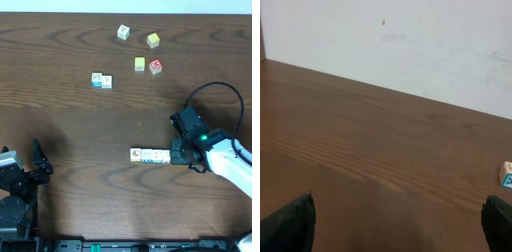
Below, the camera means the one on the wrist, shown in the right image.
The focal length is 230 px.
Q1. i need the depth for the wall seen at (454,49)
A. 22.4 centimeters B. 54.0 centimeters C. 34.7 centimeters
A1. B

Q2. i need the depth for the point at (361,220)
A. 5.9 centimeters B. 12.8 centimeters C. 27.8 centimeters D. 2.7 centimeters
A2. C

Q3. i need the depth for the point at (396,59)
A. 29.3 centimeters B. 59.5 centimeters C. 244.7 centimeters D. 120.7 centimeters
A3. B

